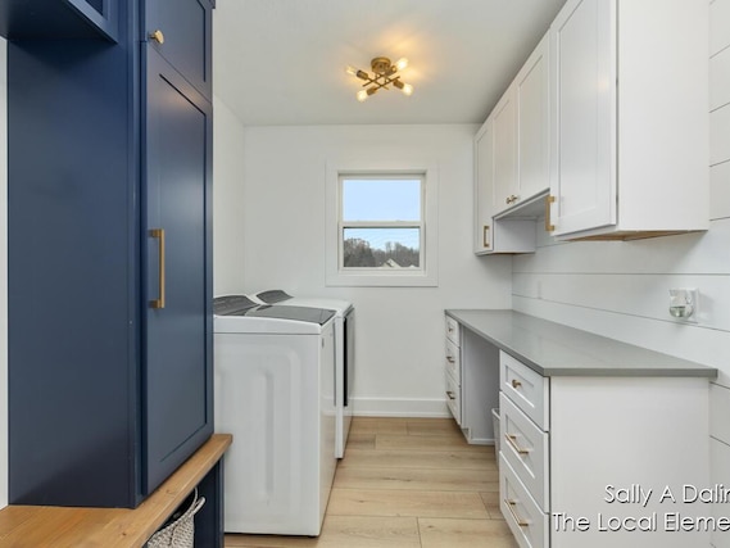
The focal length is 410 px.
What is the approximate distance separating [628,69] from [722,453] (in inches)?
48.3

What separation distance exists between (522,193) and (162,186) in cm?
173

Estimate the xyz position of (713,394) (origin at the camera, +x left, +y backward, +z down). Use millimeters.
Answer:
(-1091, -1290, 378)

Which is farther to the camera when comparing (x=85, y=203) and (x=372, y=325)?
(x=372, y=325)

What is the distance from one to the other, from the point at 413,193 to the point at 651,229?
7.04 feet

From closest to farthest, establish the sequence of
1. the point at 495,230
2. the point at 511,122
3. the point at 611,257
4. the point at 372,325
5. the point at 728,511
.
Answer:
the point at 728,511, the point at 611,257, the point at 511,122, the point at 495,230, the point at 372,325

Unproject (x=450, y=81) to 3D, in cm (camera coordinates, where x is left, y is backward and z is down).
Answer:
(-52, -249, -117)

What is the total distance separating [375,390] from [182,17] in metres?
2.72

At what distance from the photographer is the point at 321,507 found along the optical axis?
1.78 m

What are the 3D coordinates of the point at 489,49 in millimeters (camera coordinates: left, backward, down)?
(-652, -2147, -1177)

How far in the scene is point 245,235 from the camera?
3.27m

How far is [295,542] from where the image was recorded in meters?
1.75

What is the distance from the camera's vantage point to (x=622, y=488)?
128cm

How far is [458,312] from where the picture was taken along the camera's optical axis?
9.80 ft

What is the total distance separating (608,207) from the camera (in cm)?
136

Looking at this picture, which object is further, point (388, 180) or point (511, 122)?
point (388, 180)

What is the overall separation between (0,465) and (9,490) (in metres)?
0.08

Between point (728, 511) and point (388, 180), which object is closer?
point (728, 511)

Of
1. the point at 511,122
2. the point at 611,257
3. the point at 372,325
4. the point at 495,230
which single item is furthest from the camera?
the point at 372,325

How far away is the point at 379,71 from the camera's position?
226cm

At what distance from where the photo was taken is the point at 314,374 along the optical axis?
5.53 ft

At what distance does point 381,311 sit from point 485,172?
129 cm

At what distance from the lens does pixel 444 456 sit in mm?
2540
